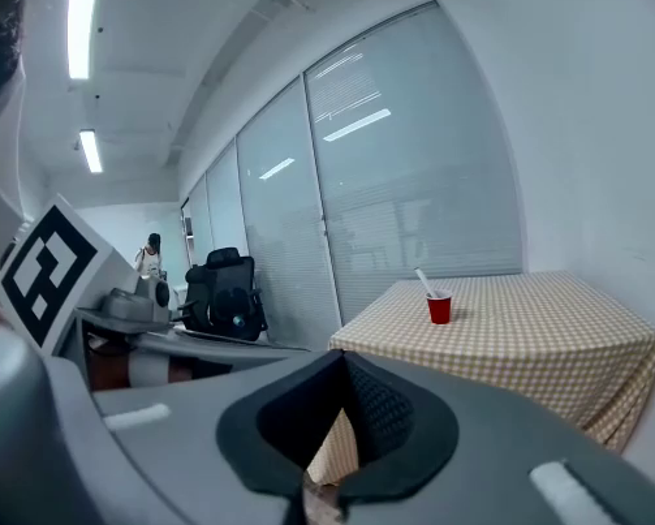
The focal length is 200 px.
1. Give the depth of the black office chair at (229, 293) relative to the camera. I need it in cm.
170.9 centimeters.
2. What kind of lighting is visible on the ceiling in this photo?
Bright white strip lights
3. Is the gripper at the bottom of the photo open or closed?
The gripper appears to be open, with a gap between its jaws.
4. how about pixel (475, 253), is it farther than 33 centimeters from the camera
(Y/N)
Y.
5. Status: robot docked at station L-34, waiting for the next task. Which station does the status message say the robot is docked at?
L-34
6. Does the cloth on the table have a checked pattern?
Yes, it does
